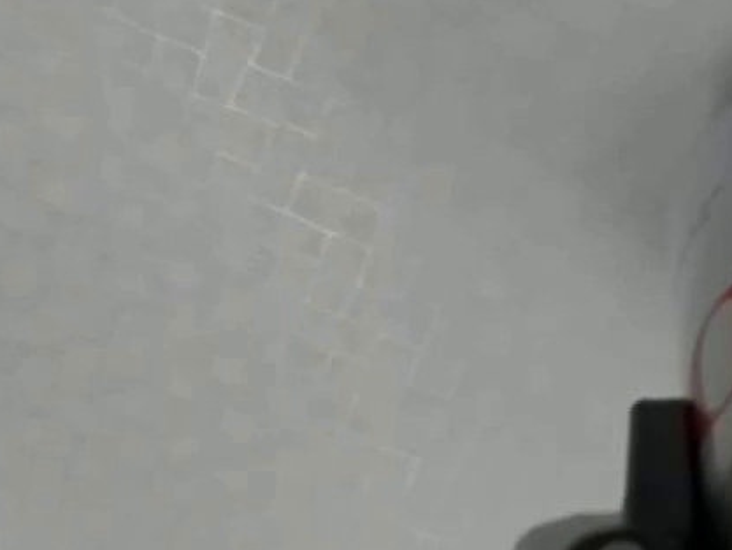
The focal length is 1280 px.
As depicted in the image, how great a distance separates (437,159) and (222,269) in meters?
0.050

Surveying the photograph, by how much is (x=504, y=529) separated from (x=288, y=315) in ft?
0.212

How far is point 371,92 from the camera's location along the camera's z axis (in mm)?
242

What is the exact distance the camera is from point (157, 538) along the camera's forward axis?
0.297m

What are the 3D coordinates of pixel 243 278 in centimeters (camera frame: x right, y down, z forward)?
(-2.3, 0.1, 26.5)

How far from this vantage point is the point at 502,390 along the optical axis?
26.1cm

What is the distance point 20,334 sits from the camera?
0.282 meters

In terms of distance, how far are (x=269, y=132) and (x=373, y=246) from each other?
0.093ft

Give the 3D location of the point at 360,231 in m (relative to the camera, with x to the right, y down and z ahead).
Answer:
(0.000, -0.008, 0.254)

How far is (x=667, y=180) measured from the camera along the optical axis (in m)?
0.235

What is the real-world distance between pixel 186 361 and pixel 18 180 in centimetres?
4.6

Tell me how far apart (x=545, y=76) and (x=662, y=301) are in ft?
0.162

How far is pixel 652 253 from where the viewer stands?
241 millimetres

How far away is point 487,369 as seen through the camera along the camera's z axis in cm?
26.0

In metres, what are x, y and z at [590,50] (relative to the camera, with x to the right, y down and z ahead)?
(0.040, -0.040, 0.229)

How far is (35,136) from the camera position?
262mm

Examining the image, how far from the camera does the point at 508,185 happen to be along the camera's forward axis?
24.3cm
